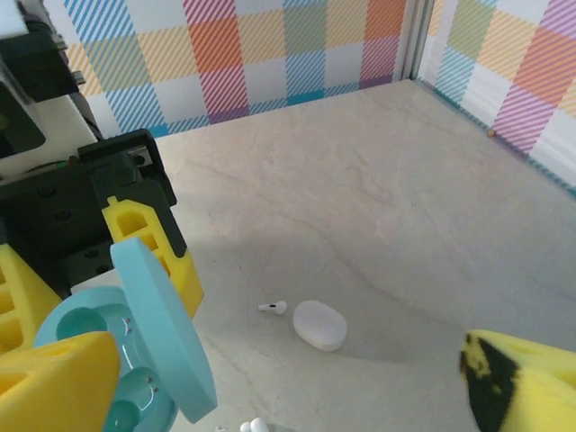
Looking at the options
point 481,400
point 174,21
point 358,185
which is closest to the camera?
point 481,400

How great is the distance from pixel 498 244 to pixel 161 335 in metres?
0.480

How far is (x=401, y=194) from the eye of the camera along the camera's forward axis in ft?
1.725

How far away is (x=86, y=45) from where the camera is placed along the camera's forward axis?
1.888ft

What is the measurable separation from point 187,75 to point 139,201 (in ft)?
1.931

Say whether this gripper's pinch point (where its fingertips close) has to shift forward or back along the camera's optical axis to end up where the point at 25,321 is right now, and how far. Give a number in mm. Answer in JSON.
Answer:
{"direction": "forward", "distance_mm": 30}

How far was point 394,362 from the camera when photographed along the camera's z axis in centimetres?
36.1

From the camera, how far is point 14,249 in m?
0.136

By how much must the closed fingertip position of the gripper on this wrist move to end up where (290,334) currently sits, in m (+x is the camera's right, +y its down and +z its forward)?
(0.006, 0.093, 0.294)

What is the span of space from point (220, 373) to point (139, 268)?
0.303 metres

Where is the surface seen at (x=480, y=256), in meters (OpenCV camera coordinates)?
(0.248, 0.049, 0.444)

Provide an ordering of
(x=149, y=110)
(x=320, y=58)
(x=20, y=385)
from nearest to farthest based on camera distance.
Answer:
(x=20, y=385)
(x=149, y=110)
(x=320, y=58)

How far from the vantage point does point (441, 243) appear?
1.514ft

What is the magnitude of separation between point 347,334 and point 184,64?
547mm

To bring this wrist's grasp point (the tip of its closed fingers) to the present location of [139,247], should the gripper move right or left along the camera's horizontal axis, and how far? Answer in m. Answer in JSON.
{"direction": "left", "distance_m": 0.043}

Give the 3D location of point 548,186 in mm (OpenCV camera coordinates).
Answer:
(396, -46, 523)

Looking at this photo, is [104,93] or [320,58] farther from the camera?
[320,58]

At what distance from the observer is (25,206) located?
15.0 cm

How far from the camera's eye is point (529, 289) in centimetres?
40.9

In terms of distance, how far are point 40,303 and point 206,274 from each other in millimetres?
315

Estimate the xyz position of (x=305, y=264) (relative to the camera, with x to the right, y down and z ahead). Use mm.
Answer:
(28, 59, 450)

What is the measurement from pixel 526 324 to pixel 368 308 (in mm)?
170

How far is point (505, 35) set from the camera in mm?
571

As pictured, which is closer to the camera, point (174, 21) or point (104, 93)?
point (174, 21)

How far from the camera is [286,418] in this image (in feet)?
1.085

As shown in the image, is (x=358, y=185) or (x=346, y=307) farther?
(x=358, y=185)

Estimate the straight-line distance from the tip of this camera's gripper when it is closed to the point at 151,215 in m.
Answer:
0.086
